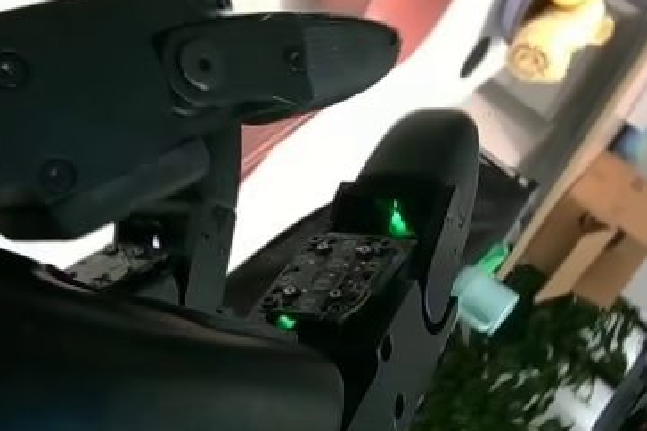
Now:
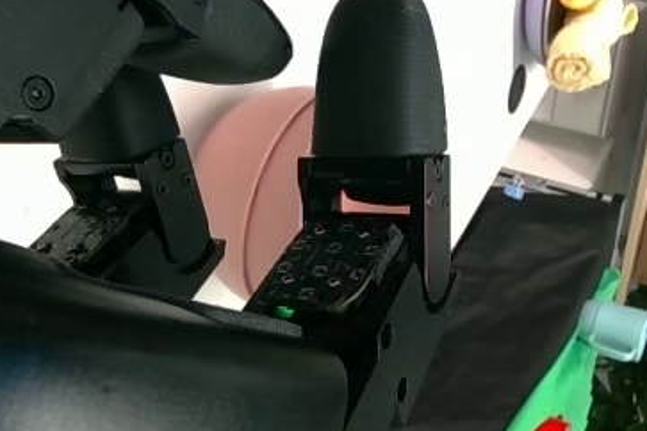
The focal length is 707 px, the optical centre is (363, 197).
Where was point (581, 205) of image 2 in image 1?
[497, 180]
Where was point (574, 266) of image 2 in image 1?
[469, 232]
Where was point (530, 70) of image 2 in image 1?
[494, 44]
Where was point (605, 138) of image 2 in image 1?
[550, 121]
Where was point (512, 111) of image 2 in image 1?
[463, 76]
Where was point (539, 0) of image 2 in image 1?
out of view
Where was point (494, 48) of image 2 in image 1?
[468, 14]
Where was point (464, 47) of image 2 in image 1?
hidden
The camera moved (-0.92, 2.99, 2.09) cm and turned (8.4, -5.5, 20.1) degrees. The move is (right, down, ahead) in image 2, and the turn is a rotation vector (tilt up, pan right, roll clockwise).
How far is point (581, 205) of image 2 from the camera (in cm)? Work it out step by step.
Same point in image 1: (497, 180)
Lens distortion: small
Without the rotation = (497, 180) rotated by (-8.4, 5.5, -20.1) degrees = (572, 224)
Parallax in y = 224 − 205 = 19 px
Pixels from centre = 224 − 197 = 27 px
Depth = (focal length × move down − pixels from centre × move ahead) ÷ parallax = (707 × 2.99 − 27 × 2.09) ÷ 19 = (2113.93 − 56.43) ÷ 19 = 2057.5 ÷ 19 = 108.3 cm
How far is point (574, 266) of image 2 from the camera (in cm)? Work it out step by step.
Same point in image 1: (469, 232)
Lens distortion: small
Without the rotation = (469, 232) rotated by (-8.4, 5.5, -20.1) degrees = (565, 285)
Parallax in y = 285 − 266 = 19 px
Pixels from centre = 285 − 197 = 88 px
Depth = (focal length × move down − pixels from centre × move ahead) ÷ parallax = (707 × 2.99 − 88 × 2.09) ÷ 19 = (2113.93 − 183.92) ÷ 19 = 1930.01 ÷ 19 = 101.6 cm
